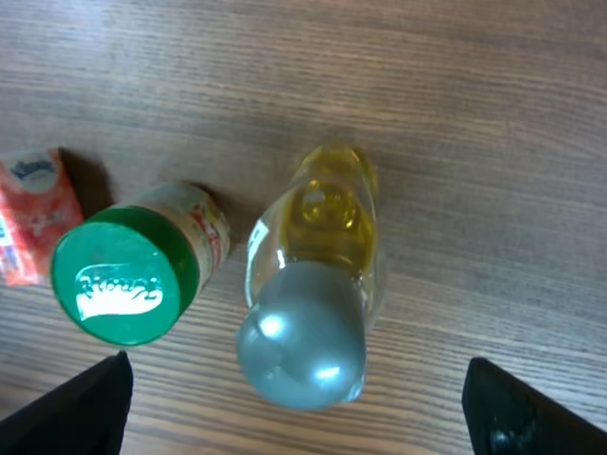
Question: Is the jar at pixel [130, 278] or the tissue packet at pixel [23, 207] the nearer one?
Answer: The jar is in front.

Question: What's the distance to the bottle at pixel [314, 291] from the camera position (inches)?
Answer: Somewhere near 3.9in.

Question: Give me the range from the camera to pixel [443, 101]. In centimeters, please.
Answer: Around 22.4cm.

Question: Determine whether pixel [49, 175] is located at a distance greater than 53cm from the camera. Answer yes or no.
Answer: No

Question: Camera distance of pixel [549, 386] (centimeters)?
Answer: Estimated at 27.2cm.

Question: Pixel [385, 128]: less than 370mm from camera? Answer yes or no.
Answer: Yes

